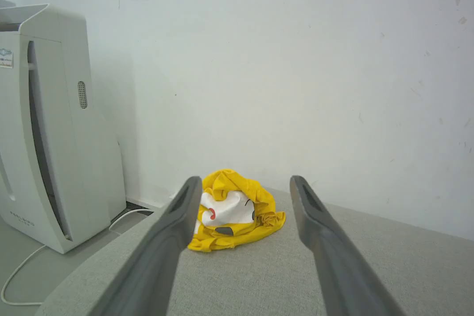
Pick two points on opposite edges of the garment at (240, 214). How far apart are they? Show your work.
Physical span ≈ 11.1 cm
Opposite edges: (233, 247), (248, 179)
Span in the image = √((248 − 233)² + (247 − 179)²) = 70 px
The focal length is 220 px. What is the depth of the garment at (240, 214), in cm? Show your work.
Depth = focal length × physical span ÷ span in the image = 220 × 11.1 ÷ 70 = 34.9 cm
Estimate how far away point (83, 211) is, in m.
0.775
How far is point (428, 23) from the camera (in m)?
0.513
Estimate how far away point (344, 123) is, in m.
0.640
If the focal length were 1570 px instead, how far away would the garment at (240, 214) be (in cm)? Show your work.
Depth = focal length × physical span ÷ span in the image = 1570 × 11.1 ÷ 70 = 249.0 cm
